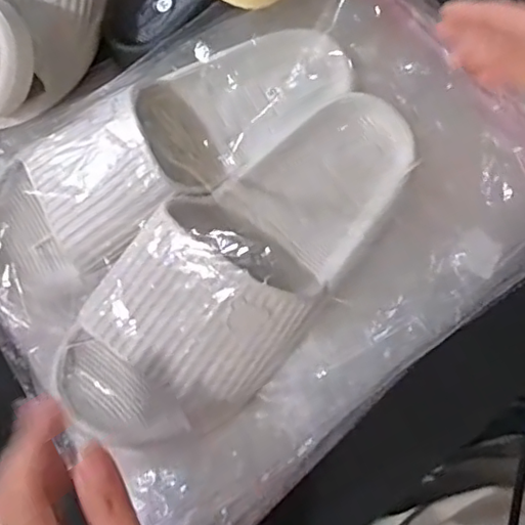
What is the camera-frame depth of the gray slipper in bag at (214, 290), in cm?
37.6
